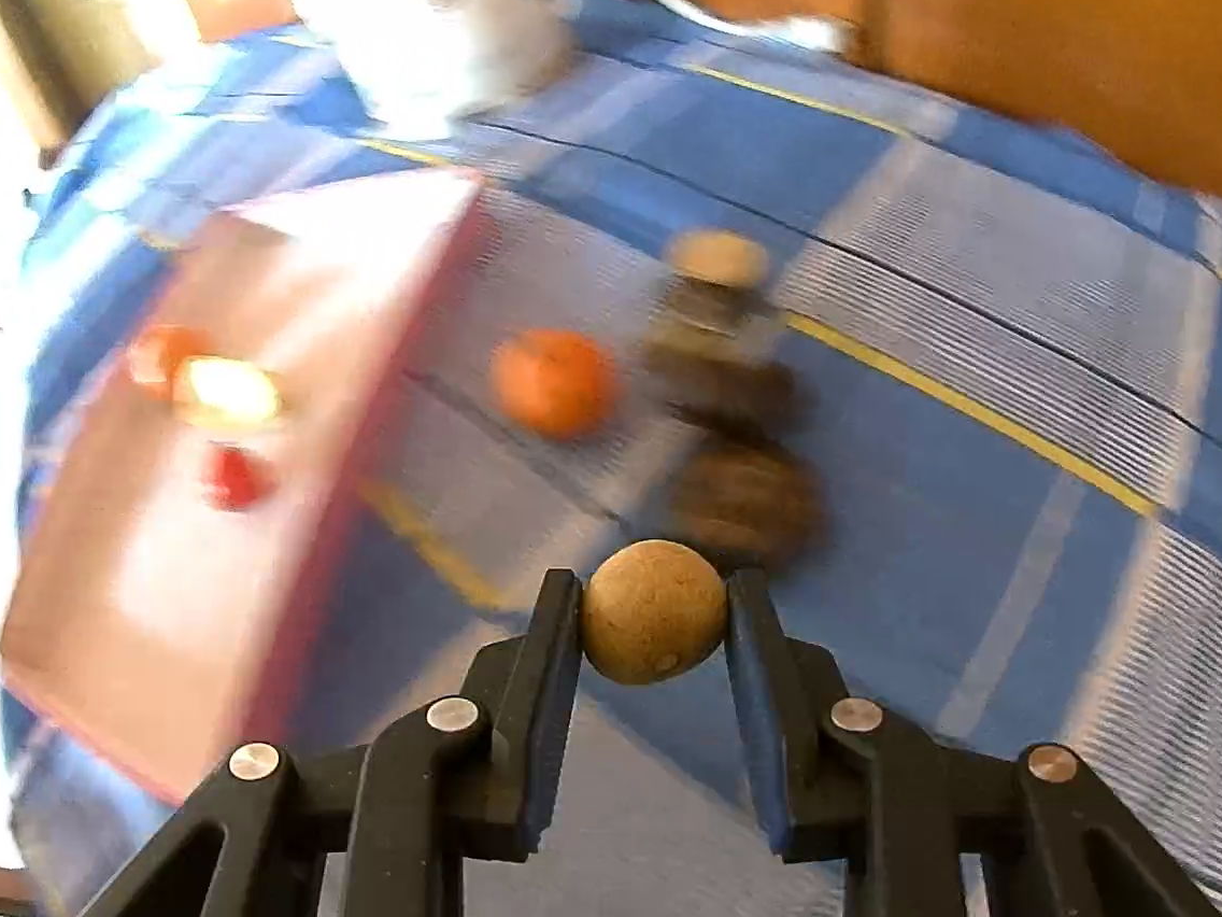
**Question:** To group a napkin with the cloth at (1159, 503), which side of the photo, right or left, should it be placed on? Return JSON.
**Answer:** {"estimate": "right"}

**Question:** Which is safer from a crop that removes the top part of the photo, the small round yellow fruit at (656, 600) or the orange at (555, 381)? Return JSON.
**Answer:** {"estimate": "the small round yellow fruit"}

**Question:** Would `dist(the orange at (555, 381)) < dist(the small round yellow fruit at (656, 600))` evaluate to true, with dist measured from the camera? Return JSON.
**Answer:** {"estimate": "no"}

